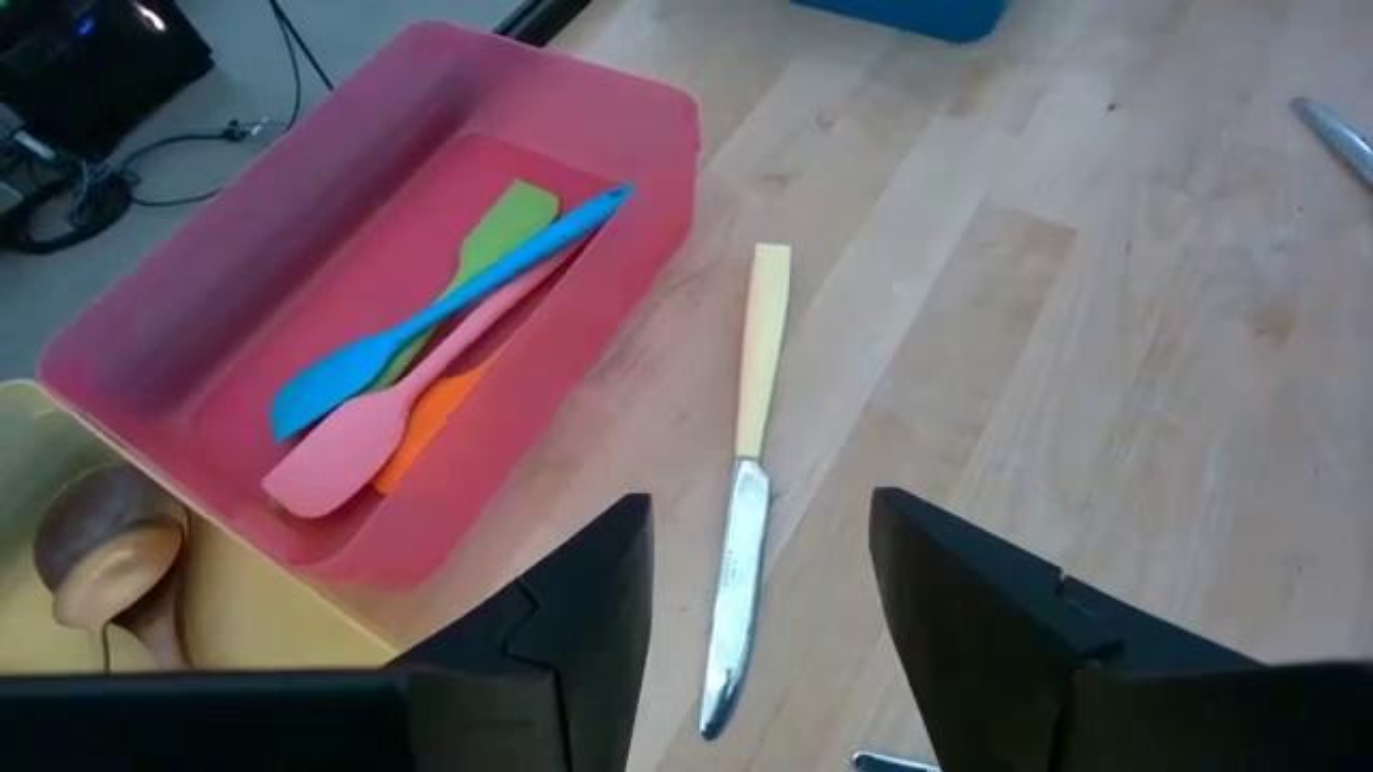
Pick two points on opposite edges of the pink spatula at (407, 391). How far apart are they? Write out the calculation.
Physical span ≈ 16.3 cm
Opposite edges: (285, 508), (545, 261)
Span in the image = √((545 − 285)² + (508 − 261)²) = 359 px
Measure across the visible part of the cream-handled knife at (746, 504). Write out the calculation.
Physical span ≈ 21.1 cm
Opposite edges: (721, 729), (776, 245)
Span in the image = √((776 − 721)² + (729 − 245)²) = 487 px
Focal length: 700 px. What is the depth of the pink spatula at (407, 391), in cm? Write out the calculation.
Depth = focal length × physical span / span in the image = 700 × 16.3 / 359 = 31.8 cm
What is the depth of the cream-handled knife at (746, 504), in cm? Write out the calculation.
Depth = focal length × physical span / span in the image = 700 × 21.1 / 487 = 30.3 cm
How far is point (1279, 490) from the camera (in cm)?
26.3
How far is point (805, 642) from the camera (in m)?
0.26
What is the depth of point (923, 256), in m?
0.34
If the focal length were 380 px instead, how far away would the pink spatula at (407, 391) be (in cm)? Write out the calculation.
Depth = focal length × physical span / span in the image = 380 × 16.3 / 359 = 17.3 cm
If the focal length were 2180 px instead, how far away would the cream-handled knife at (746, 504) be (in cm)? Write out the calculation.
Depth = focal length × physical span / span in the image = 2180 × 21.1 / 487 = 94.5 cm
